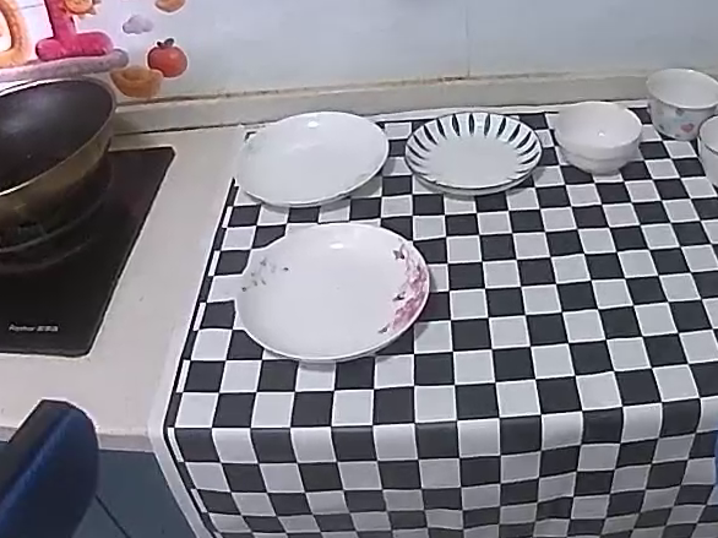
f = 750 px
Suppose the picture is rotated 270 degrees clockwise. Is the black pan seen at [7, 164] then in the top or bottom half? bottom
If this photo were flipped top to bottom, which half would the striped plate seen at [476, 152] appear in, left or right? right
Suppose someone pokes the striped plate seen at [476, 152] so it slides right in the picture; does it go toward the centre or away from the centre of the frame? away from the centre
